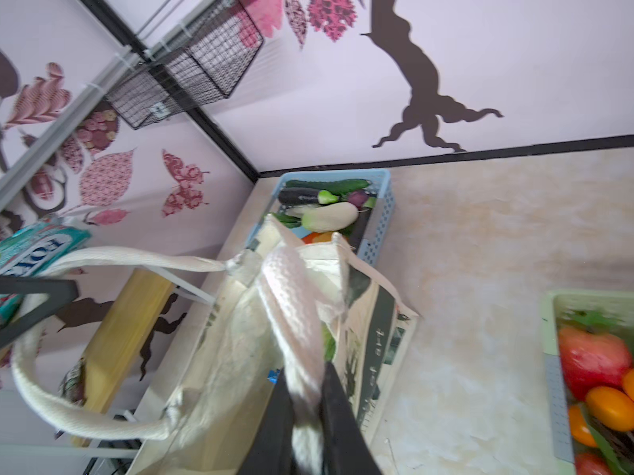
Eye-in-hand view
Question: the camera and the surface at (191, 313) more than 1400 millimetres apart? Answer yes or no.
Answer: no

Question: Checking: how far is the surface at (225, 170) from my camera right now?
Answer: around 860 millimetres

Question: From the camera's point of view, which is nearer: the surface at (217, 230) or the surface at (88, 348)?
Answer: the surface at (88, 348)

